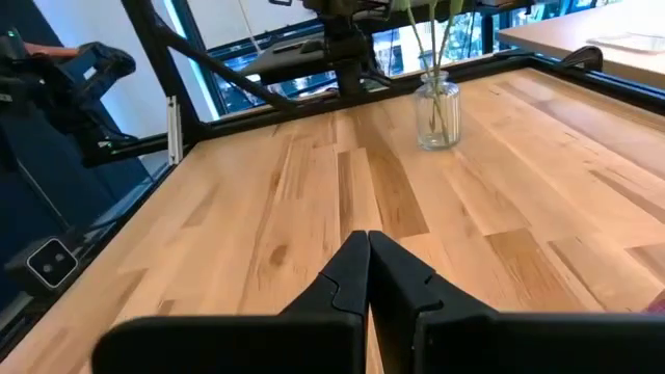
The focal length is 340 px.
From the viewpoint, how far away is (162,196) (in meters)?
0.532

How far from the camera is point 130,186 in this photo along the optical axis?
2.719m

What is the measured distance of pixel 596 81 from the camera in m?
0.514

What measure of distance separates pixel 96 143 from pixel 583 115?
0.929 meters

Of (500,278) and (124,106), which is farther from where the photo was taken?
(124,106)

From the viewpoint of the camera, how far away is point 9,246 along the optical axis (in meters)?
1.766

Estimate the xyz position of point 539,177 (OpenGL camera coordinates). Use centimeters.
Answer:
(21.7, 1.1, -36.2)

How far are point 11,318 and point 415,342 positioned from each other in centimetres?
45.7

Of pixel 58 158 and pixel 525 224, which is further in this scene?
pixel 58 158

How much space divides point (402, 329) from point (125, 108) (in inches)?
142.68

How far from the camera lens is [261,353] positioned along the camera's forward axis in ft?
0.116

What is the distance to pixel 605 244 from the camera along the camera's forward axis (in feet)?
0.879

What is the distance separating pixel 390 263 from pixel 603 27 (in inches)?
42.00

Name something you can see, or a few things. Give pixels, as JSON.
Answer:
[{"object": "clear vase", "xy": [439, 112]}]

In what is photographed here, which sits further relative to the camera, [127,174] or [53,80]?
[127,174]

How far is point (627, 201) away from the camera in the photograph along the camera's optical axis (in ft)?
0.995

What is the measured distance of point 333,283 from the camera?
0.230 ft

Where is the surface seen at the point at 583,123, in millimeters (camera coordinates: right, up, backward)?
(321, 84, -439)
